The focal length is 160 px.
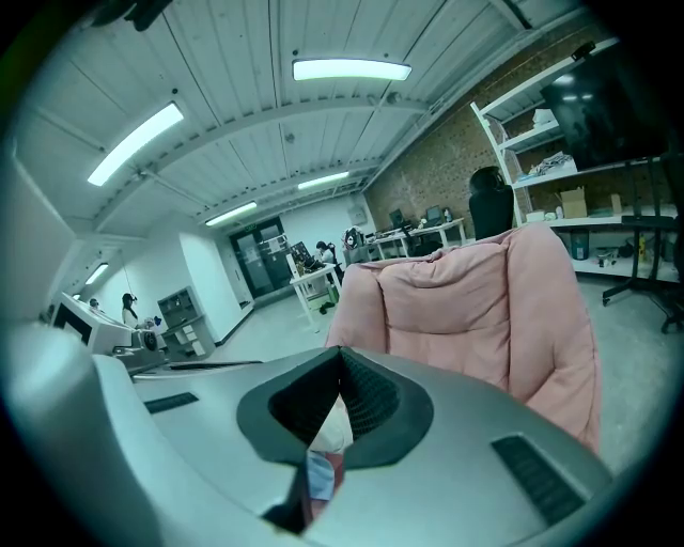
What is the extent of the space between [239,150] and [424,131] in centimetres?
327.5

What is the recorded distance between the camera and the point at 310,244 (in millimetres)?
4738

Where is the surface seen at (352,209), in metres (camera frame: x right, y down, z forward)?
(0.306, -1.983, 5.056)

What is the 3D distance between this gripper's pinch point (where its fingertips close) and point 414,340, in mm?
424

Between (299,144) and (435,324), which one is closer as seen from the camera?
(435,324)

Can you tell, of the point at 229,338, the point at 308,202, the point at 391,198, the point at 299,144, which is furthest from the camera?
the point at 308,202

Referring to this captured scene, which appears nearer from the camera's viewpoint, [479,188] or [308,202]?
[479,188]

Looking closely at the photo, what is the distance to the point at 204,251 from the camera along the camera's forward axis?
3140mm

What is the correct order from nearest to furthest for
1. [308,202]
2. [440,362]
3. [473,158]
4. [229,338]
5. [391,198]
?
[440,362] → [473,158] → [229,338] → [391,198] → [308,202]

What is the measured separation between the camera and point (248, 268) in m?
4.462

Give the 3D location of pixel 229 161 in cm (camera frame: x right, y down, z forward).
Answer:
(-187.4, -180.7, 205.2)

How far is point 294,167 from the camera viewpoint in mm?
3123

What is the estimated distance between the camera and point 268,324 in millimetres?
3061

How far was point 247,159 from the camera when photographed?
2230 millimetres

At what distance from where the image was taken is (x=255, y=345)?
228.6 cm

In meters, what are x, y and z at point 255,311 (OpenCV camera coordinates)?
(-2.537, 1.184, 4.347)

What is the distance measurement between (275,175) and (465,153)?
3688mm

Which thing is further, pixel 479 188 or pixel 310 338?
pixel 310 338

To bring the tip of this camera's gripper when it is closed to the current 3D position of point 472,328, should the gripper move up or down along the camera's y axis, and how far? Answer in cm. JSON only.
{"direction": "down", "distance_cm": 9.5}

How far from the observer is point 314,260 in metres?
1.993

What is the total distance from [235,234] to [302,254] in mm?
3768

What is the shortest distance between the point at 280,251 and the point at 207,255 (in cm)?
200.3

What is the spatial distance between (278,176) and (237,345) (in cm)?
359.8

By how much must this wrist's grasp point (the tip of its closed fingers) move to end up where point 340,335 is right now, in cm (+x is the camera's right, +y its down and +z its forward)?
(0.0, 14.3, 36.3)

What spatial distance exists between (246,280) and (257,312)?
104.5cm

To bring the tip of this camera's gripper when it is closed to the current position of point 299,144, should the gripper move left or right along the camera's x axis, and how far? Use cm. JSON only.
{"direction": "left", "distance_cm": 76.4}

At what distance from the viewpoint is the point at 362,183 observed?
495.9cm
